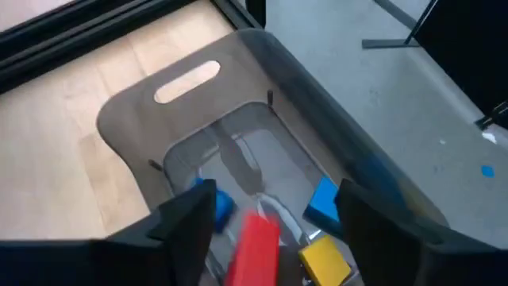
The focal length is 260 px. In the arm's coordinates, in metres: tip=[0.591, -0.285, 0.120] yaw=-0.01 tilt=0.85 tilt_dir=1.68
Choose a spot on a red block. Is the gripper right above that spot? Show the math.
Red block: at (252, 245)
Going straight down, the gripper lands at: (286, 230)
Offset right in the picture ~ -0.023 m
Offset up in the picture ~ -0.014 m
Picture right, in the arm's axes = (cos(yaw), sin(yaw)) = (cos(-0.01), sin(-0.01)) = (1.000, -0.010)
Picture up, in the arm's axes = (-sin(yaw), cos(yaw)) = (0.010, 1.000)
Move = offset right * picture right + offset up * picture up = -0.023 * (1.000, -0.010) + (-0.014) * (0.010, 1.000) = (-0.023, -0.014) m
Goal = tip + move = (0.591, -0.285) + (-0.023, -0.014) = (0.568, -0.299) m
Length of the move = sqrt((-0.023)**2 + (-0.014)**2) = 0.027 m
Lined up (within 0.02 m)? 0.027 >= 0.02, so no
